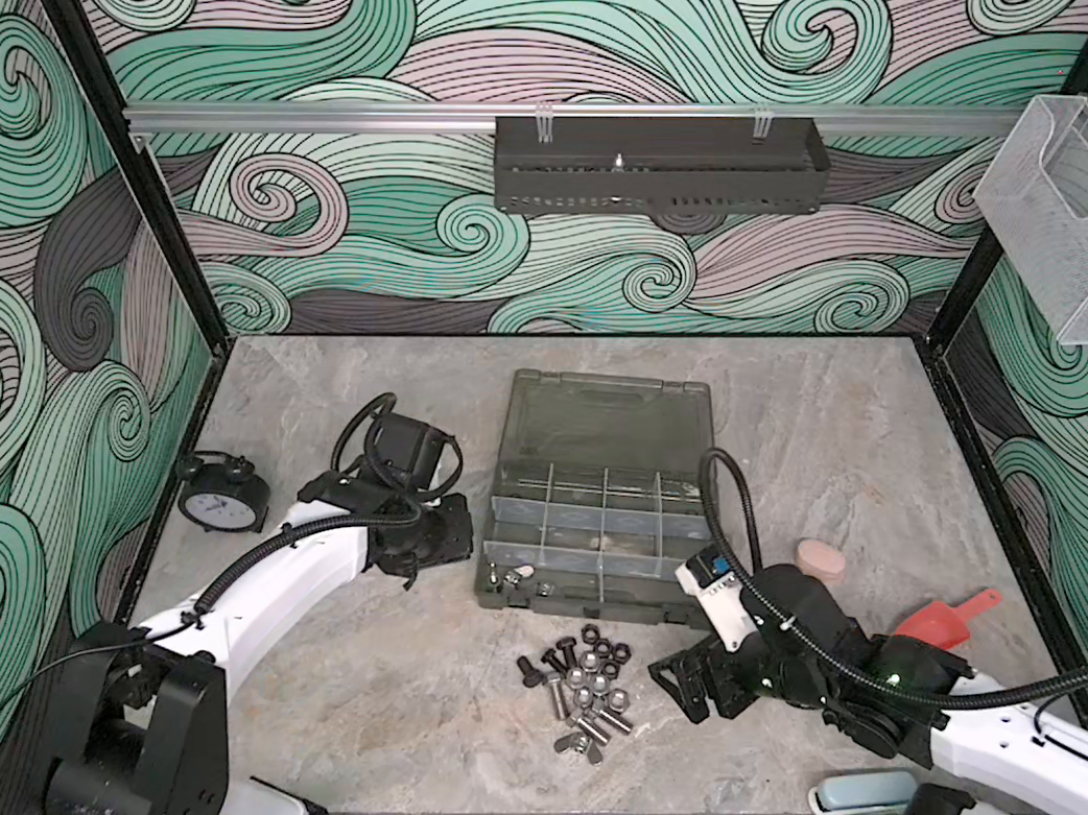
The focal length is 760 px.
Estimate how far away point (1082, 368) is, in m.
0.959
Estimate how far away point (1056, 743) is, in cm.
49.8
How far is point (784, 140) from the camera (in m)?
0.969
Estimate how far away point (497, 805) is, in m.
0.796
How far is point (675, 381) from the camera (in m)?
1.171
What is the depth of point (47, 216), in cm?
85.9
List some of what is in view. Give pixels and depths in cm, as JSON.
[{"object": "black alarm clock", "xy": [222, 493], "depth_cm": 93.8}, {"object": "pale blue rectangular case", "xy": [844, 793], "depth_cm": 76.3}]
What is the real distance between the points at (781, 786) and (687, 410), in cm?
52.9
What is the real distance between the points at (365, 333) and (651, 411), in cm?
48.7
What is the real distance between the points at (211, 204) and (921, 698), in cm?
104.7
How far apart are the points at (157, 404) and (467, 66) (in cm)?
64.6
